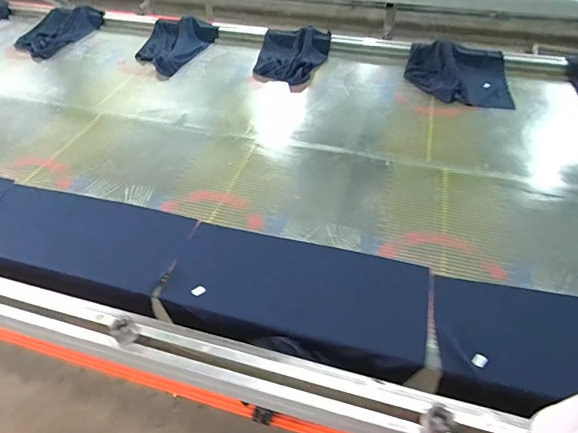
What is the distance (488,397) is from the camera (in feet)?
2.106

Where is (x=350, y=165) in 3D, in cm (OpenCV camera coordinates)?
(15.5, -12.9, 103.1)

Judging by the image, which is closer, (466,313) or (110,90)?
(466,313)

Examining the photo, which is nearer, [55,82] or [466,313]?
[466,313]

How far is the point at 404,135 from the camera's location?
1.086 meters

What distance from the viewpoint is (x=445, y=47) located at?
133.6cm

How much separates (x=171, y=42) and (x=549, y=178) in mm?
1304

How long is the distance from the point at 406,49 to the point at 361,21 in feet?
4.766

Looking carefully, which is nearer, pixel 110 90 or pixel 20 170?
pixel 20 170

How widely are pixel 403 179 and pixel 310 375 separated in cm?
54.1

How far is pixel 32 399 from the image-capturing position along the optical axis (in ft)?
4.563

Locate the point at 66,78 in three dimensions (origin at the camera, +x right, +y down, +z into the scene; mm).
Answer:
(-764, -473, 1390)

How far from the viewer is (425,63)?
132.1 cm

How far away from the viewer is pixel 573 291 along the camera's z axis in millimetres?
770

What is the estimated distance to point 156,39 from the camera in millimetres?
1517

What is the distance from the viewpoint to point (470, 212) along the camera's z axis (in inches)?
35.21

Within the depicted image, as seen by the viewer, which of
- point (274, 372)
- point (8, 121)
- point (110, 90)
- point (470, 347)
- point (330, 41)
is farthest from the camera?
point (330, 41)

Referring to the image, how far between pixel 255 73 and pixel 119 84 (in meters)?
0.446

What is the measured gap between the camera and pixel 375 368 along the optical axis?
2.247ft

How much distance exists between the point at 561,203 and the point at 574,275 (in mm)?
217

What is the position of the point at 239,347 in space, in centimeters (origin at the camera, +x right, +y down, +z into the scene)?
(-8.4, 22.1, 68.3)

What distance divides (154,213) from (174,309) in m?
0.265

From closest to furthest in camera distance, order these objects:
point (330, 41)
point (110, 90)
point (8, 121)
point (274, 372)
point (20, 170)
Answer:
point (274, 372), point (20, 170), point (8, 121), point (110, 90), point (330, 41)
